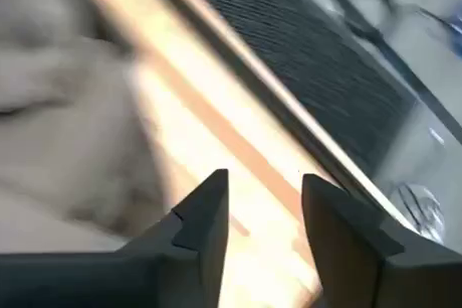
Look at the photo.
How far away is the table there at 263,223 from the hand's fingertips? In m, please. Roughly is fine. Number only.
0.35

